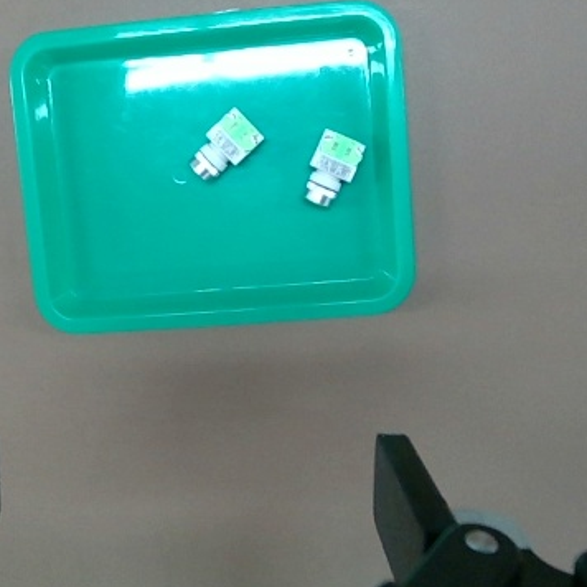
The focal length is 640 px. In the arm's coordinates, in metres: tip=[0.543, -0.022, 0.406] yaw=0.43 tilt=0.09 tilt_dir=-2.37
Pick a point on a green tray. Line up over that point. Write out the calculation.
Green tray: at (142, 244)
Where the gripper would land: (256, 220)
Error right in the picture ≈ -0.104 m
Error up in the picture ≈ -0.021 m
Picture right, in the arm's axes = (cos(yaw), sin(yaw)) = (cos(0.43), sin(0.43)) = (0.909, 0.417)
Picture up, in the arm's axes = (-sin(yaw), cos(yaw)) = (-0.417, 0.909)
Move = error right · picture right + error up · picture up = -0.104 · (0.909, 0.417) + (-0.021) · (-0.417, 0.909) = (-0.086, -0.062) m
New position = tip + move = (0.543, -0.022) + (-0.086, -0.062) = (0.457, -0.084) m
Distance to move = √((-0.086)² + (-0.062)²) = 0.106 m
Lined up before moving (within 0.02 m)? 0.106 ≥ 0.02, so no
